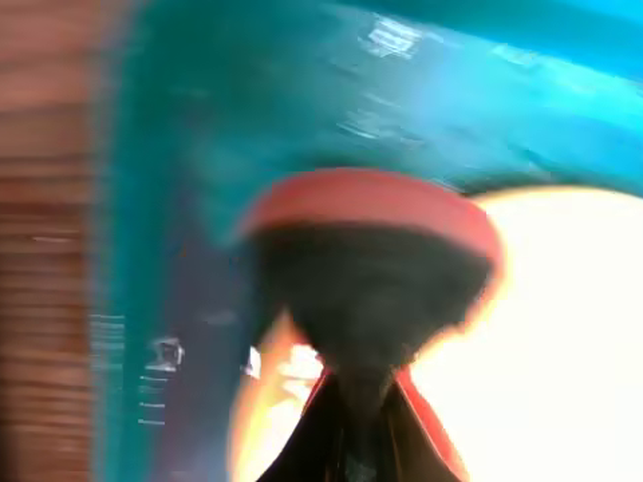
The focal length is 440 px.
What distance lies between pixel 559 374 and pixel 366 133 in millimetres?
109

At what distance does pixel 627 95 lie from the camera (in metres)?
0.120

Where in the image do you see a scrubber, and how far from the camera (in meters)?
[378,255], 0.129 meters

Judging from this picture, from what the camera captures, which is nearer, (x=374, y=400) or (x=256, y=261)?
(x=374, y=400)

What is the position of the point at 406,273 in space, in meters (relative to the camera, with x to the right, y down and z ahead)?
(0.026, 0.010, 0.132)

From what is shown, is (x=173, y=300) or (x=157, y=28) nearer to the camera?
(x=157, y=28)

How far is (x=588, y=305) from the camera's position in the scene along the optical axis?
13.9 centimetres

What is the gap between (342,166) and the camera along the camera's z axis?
0.418ft

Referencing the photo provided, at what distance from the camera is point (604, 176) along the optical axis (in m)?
0.129

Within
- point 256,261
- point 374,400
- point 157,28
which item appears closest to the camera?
point 374,400

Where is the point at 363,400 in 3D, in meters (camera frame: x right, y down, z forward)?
(0.008, 0.029, 0.078)

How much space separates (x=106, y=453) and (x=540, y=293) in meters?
0.165

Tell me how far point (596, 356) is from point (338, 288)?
97mm

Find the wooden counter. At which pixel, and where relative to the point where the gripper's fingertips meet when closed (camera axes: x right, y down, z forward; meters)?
(10,268), offset (-0.101, -0.026, 0.045)

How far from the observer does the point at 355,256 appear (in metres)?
0.129

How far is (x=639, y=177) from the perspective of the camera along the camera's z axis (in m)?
0.129

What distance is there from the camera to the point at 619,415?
0.154 metres

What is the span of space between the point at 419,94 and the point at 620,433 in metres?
0.150

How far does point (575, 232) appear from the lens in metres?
0.131
